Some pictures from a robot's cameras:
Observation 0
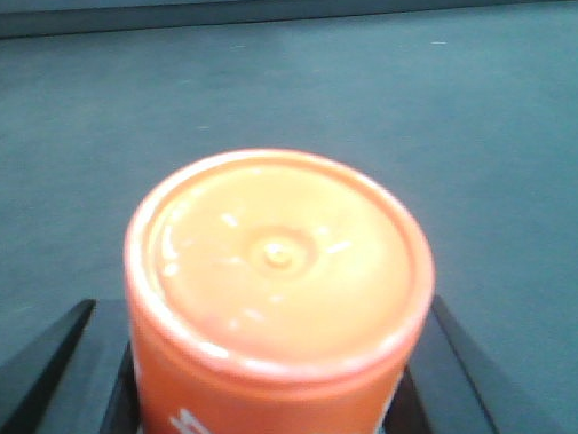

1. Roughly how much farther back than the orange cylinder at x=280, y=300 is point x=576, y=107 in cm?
Just about 68.6 centimeters.
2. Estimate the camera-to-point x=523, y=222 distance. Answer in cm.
I'd say 61.0 centimeters.
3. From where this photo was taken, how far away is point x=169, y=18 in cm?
Looks like 89.2 centimeters.
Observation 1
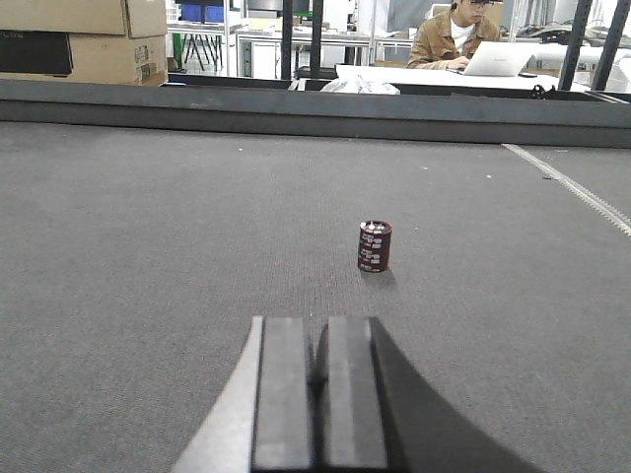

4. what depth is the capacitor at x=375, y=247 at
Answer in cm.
Approximately 44.9 centimeters.
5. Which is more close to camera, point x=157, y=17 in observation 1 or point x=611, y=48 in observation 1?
Point x=157, y=17 in observation 1.
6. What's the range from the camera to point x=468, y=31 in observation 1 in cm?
264.3 centimeters.
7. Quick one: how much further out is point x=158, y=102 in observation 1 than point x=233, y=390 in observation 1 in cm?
It's 81.3 centimeters farther away.
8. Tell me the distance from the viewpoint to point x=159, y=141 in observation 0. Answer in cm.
Looks like 68.7 centimeters.
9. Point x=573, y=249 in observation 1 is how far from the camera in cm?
The depth is 52.7 centimeters.
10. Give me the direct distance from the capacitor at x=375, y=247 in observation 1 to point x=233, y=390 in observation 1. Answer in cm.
Estimated: 36.6 centimeters.
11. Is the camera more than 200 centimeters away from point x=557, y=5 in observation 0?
no
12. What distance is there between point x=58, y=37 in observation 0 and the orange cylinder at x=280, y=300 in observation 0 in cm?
Around 91.9 centimeters.
